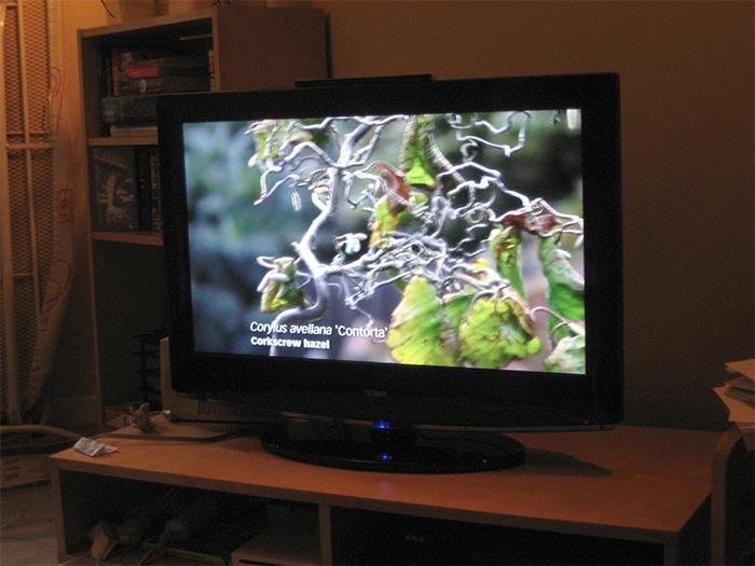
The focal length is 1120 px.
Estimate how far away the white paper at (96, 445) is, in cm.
229.9
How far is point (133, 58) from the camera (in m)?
3.023
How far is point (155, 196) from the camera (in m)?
2.957
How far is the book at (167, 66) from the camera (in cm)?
288.3
